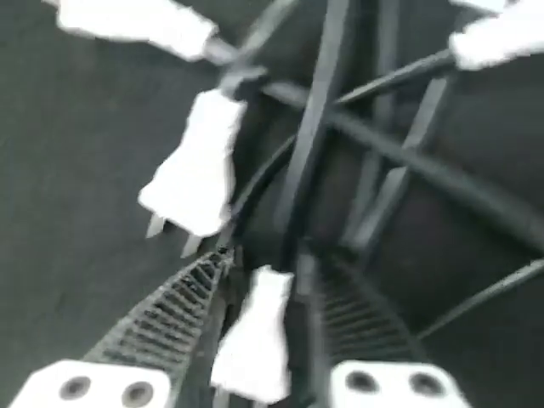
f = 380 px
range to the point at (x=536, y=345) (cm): 11.4
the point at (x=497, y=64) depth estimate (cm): 9.9
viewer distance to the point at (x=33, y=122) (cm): 12.0
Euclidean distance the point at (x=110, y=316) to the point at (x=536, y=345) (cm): 13.4
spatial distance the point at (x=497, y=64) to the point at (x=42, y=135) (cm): 13.1
